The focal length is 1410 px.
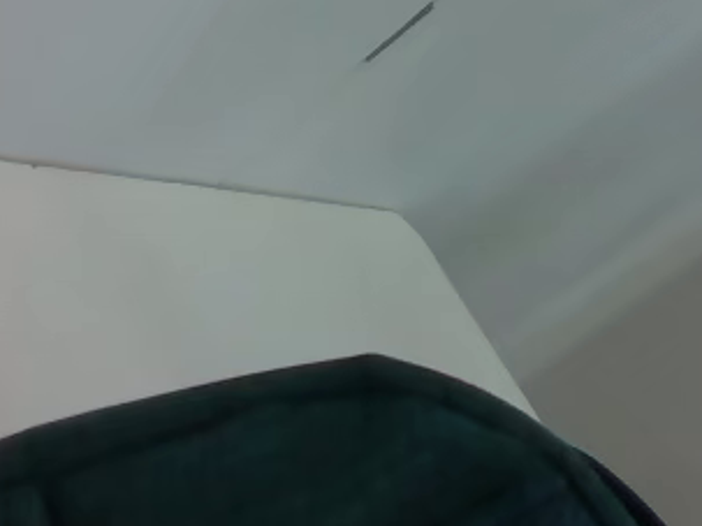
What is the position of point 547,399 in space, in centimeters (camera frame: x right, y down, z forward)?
(24.6, 17.1, 175.9)

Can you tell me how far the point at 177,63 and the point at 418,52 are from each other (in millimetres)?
155

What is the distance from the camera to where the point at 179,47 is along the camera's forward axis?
56.6cm

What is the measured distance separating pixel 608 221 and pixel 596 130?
276 mm

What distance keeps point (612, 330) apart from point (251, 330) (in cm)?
111.6

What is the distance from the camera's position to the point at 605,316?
5.461ft

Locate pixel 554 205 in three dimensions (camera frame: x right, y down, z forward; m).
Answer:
(0.157, -0.045, 1.081)

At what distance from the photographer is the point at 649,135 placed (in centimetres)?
104.1

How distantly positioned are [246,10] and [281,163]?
16.9 centimetres

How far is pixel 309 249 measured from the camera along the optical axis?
76.5cm

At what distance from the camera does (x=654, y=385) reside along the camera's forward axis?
1704mm

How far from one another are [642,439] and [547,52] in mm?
1026

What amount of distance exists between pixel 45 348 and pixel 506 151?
44.3 cm

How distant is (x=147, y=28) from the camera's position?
21.27 inches

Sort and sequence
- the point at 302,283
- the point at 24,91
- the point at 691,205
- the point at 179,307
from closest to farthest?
the point at 24,91 → the point at 179,307 → the point at 302,283 → the point at 691,205

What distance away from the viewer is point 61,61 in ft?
1.739

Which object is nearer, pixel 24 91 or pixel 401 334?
pixel 24 91

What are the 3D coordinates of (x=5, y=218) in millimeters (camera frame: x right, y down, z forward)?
(-135, -17, 556)

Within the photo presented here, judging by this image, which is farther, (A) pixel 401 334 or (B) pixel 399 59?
(A) pixel 401 334

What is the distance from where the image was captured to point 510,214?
1.042m

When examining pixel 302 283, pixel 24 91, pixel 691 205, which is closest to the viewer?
pixel 24 91

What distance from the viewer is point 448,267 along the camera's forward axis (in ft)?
3.574

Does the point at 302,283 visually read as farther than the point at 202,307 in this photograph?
Yes
